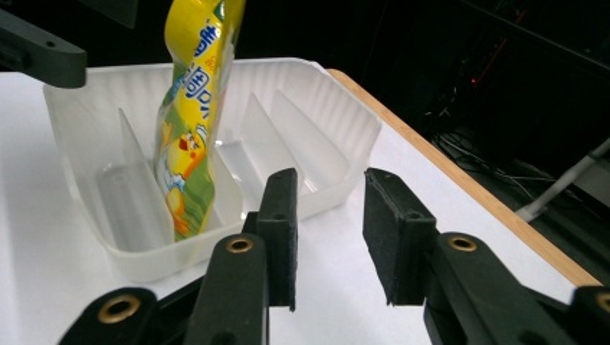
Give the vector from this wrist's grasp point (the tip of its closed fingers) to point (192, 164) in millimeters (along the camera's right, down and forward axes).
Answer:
(-78, -11, 81)

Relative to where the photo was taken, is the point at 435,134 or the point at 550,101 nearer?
the point at 550,101

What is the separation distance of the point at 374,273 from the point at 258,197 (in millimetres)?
127

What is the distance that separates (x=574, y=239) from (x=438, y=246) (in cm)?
182.5

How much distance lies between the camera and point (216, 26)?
0.19 metres

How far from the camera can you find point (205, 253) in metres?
0.23

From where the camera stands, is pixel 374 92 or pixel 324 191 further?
pixel 374 92

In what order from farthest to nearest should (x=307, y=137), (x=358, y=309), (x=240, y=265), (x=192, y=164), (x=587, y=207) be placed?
(x=587, y=207) > (x=307, y=137) > (x=358, y=309) > (x=192, y=164) > (x=240, y=265)

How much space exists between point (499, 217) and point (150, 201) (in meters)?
0.40

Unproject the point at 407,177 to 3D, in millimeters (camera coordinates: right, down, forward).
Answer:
(128, 7, 387)

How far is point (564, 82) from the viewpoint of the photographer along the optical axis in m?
1.32

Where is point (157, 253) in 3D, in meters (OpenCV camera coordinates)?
(-0.088, 0.049, 0.188)

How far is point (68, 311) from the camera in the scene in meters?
0.20

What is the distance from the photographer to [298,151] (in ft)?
1.10

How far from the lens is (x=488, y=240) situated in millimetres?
341

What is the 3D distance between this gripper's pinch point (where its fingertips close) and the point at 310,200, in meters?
0.15

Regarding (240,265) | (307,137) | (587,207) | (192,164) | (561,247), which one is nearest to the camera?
(240,265)

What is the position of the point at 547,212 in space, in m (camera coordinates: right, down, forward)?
(1.180, 0.194, 1.506)

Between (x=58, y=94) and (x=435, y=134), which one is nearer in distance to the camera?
(x=58, y=94)

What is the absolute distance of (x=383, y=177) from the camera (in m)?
0.09

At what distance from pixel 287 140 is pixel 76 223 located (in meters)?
0.20

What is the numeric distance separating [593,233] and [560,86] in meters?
0.72

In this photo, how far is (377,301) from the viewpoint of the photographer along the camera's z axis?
0.26 meters

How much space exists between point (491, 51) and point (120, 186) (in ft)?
6.29

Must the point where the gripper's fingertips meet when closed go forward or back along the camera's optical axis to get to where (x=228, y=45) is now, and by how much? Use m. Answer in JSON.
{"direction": "forward", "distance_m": 0.075}

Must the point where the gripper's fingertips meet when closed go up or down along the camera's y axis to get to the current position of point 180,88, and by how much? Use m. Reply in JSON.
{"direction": "up", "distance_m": 0.060}

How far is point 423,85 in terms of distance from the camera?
4.797ft
